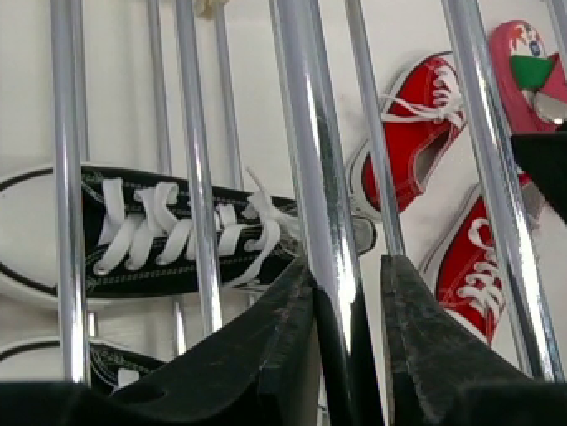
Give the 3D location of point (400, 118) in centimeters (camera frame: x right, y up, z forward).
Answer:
(11.0, 8.9, 60.2)

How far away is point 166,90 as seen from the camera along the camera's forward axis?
0.51 m

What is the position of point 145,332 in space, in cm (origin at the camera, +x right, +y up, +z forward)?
(-9.1, -8.0, 45.3)

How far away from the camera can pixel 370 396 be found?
0.372 feet

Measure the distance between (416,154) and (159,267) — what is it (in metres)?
0.29

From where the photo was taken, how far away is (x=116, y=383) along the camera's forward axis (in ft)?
1.15

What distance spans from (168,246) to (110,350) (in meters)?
0.06

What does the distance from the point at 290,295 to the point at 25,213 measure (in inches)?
11.32

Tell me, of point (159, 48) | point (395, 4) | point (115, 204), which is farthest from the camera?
point (395, 4)

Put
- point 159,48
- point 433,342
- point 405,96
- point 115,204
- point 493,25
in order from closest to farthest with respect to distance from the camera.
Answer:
point 433,342, point 115,204, point 159,48, point 405,96, point 493,25

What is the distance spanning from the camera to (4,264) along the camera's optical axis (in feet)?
1.17

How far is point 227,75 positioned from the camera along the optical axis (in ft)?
1.72

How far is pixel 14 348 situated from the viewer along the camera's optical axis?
349 mm

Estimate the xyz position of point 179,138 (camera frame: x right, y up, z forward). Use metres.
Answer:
(-0.077, 0.057, 0.504)

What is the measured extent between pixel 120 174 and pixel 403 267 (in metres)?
0.29

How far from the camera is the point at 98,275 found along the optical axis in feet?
1.23

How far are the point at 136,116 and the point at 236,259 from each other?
0.17 metres

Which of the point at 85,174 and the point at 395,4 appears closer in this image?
the point at 85,174

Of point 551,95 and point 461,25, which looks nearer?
point 461,25

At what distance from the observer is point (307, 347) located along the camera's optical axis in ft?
0.34

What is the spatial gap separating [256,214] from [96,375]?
123mm

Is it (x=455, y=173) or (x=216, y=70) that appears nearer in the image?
(x=216, y=70)

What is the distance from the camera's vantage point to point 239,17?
1.902 ft
